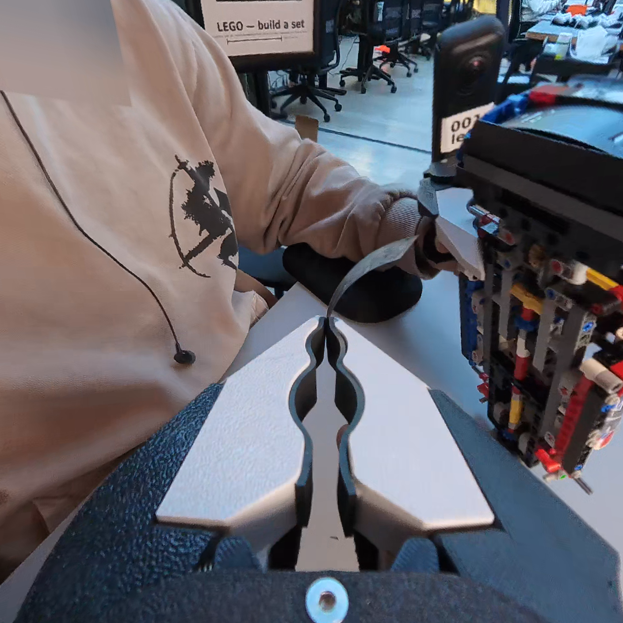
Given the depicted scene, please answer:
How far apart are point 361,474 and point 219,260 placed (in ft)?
1.12

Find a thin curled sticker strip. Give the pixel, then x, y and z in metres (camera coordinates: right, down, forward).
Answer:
(368, 262), at (0.028, -0.022, 0.172)

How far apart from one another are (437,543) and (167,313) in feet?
0.98

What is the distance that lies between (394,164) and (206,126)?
2.60 m

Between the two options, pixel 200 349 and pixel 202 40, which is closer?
pixel 200 349

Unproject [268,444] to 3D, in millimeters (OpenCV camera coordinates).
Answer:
(-9, 30, 76)

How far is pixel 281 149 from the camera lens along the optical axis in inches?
19.04

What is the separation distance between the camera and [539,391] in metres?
0.21

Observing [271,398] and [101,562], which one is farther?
[271,398]

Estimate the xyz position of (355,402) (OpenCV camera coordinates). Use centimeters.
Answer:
(1.2, 2.5, 9.4)

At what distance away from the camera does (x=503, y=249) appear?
0.642ft

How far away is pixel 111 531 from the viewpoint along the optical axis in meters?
0.06

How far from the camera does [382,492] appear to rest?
0.06 metres

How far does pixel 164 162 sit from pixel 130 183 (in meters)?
0.05

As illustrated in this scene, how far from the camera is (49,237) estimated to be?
10.17 inches

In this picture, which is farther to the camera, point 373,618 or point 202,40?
point 202,40

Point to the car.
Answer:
[584,277]

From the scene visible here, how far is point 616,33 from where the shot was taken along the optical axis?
6.975ft

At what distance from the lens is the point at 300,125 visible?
7.643ft
